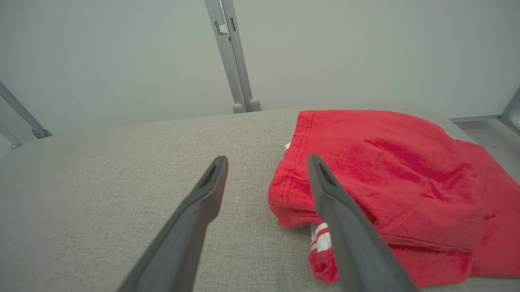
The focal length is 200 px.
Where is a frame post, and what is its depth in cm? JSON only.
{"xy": [233, 60], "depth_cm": 62.2}
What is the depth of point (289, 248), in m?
0.190
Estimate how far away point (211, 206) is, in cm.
8.0
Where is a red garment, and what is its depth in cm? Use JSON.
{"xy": [386, 162], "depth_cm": 17.1}
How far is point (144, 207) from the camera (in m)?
0.252
